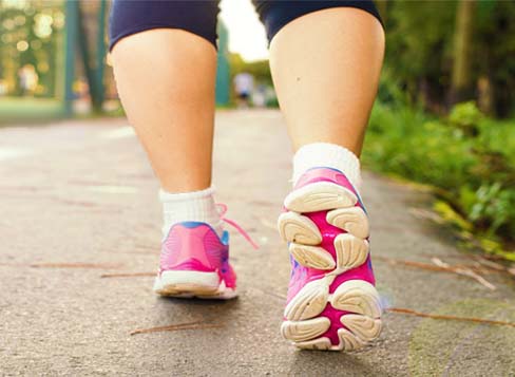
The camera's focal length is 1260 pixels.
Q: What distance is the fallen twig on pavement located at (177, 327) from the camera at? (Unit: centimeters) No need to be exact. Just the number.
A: 141
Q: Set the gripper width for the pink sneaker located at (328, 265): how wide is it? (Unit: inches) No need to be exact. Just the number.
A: 3
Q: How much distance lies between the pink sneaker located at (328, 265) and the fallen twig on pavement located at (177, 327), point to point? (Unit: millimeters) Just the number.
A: 213
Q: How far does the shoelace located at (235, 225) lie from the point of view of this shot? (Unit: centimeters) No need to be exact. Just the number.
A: 161
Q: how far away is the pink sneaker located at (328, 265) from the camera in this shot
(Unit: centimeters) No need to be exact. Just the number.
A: 129
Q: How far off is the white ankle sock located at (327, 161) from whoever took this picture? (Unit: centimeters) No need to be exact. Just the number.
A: 134
